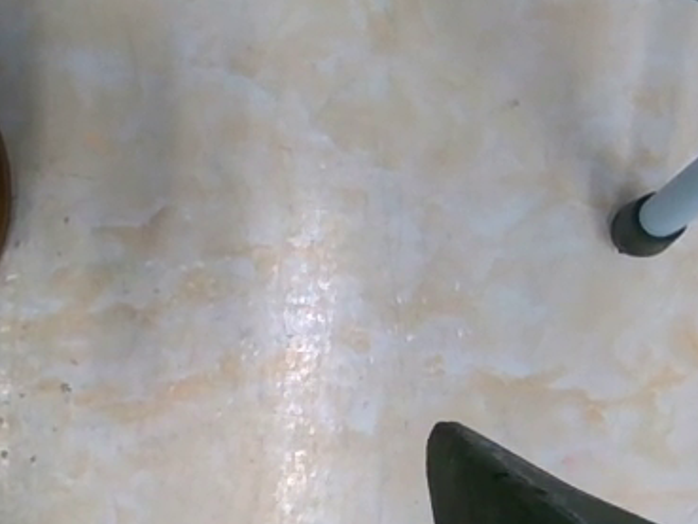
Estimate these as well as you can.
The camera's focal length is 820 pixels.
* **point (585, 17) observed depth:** 11.7 inches
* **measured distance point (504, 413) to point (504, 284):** 1.9 inches
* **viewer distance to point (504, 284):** 11.9 inches
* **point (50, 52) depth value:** 10.2 inches
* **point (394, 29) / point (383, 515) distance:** 6.7 inches
